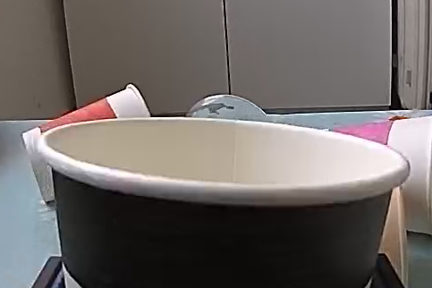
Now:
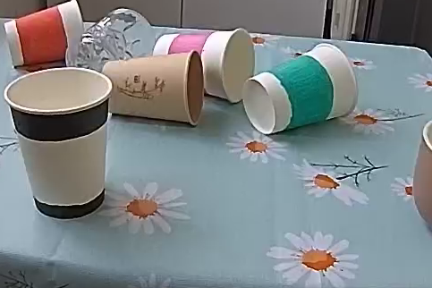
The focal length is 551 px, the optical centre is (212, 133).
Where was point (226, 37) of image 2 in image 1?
[426, 129]
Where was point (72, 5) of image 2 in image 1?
[131, 95]
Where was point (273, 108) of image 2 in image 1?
out of view
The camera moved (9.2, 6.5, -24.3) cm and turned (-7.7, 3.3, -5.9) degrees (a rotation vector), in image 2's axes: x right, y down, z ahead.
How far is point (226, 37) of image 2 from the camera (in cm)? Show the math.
Same point in image 1: (426, 129)
Lens distortion: too large to triangulate
Depth by eye ≈ 54.3 cm
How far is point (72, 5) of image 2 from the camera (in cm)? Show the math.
Same point in image 1: (131, 95)
Lens distortion: too large to triangulate
Depth by eye ≈ 63.2 cm
